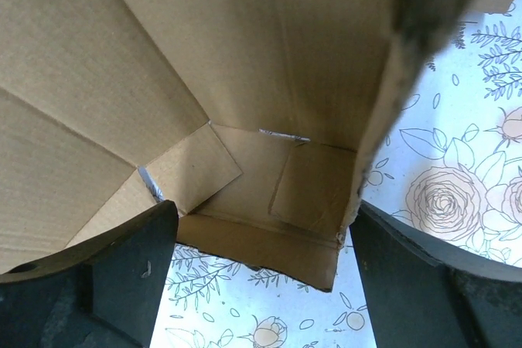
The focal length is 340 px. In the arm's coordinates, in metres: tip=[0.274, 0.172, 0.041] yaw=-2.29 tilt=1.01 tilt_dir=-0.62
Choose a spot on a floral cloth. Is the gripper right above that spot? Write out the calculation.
Floral cloth: pixel (479, 177)
Spot straight below the gripper: (273, 207)
Gap right in the picture: about 0.107 m
Gap up in the picture: about 0.014 m
Picture right, in the arm's axes = (cos(yaw), sin(yaw)) = (cos(-2.29), sin(-2.29)) = (-0.659, -0.752)
Picture up, in the arm's axes = (-sin(yaw), cos(yaw)) = (0.752, -0.659)
Move = gap right * picture right + gap up * picture up = 0.107 * (-0.659, -0.752) + 0.014 * (0.752, -0.659) = (-0.060, -0.090) m
New position = tip + move = (0.274, 0.172) + (-0.060, -0.090) = (0.214, 0.082) m
Length of the move = sqrt((-0.060)^2 + (-0.090)^2) = 0.108 m
Lined up (within 0.02 m)? 0.108 >= 0.02, so no
